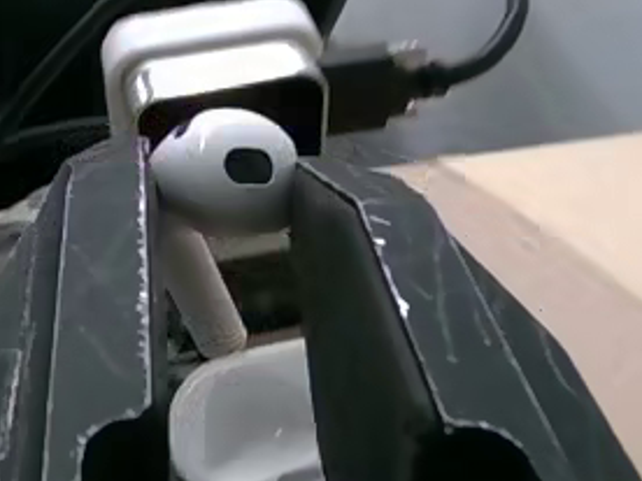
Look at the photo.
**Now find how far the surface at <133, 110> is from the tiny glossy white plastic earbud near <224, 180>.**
Somewhere around 7.4 cm.

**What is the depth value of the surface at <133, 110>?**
The surface at <133, 110> sits about 16.8 cm away.

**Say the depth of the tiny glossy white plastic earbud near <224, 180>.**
The depth is 10.1 cm.

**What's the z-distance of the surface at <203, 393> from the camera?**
About 17.3 cm from the camera.

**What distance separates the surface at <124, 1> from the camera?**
The depth is 25.1 cm.

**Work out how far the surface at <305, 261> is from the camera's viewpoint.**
I'd estimate 9.5 cm.

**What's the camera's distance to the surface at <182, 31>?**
I'd estimate 17.4 cm.

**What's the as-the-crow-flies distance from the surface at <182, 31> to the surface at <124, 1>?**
Best guess: 8.7 cm.

